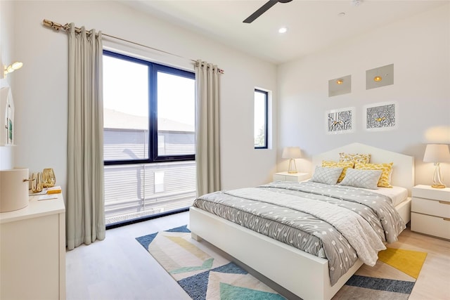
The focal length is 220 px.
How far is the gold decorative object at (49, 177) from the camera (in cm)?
203.7
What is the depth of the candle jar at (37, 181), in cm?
183.7
